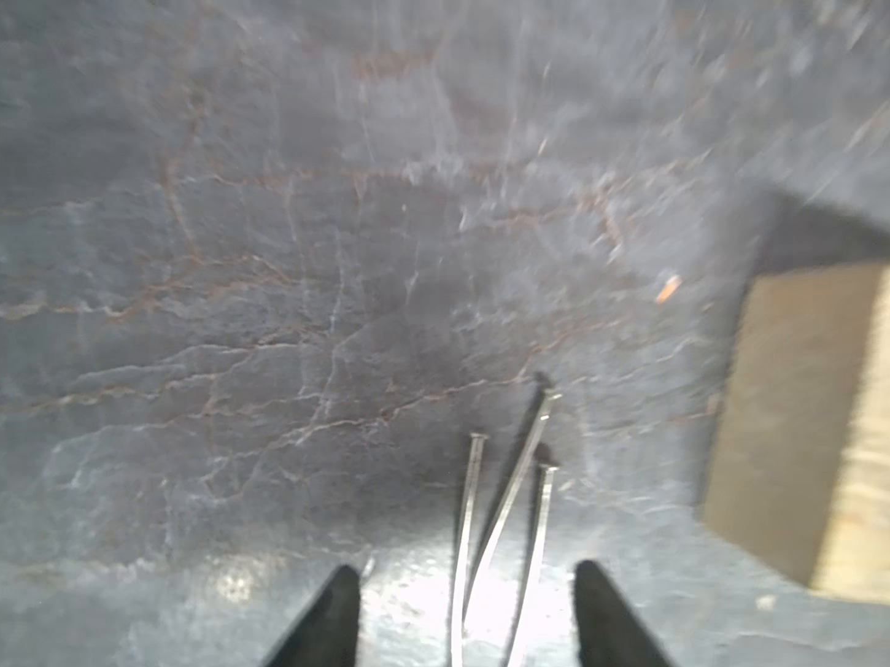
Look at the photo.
**Question:** Would a 0.02 m advance of the TCP along its approach vector fall short of the long thin nail at x=551, y=394? Reply YES or NO.
**Answer:** YES

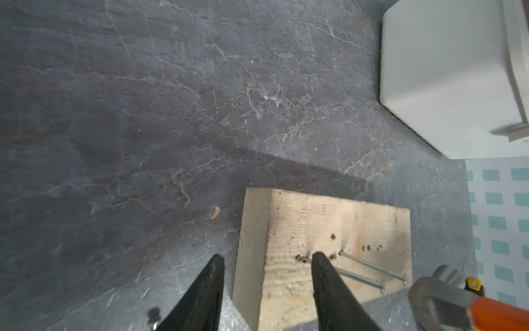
**Question:** Would a 0.05 m advance of the TCP along its approach vector fall short of the wood block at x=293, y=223? Reply YES or NO.
**Answer:** NO

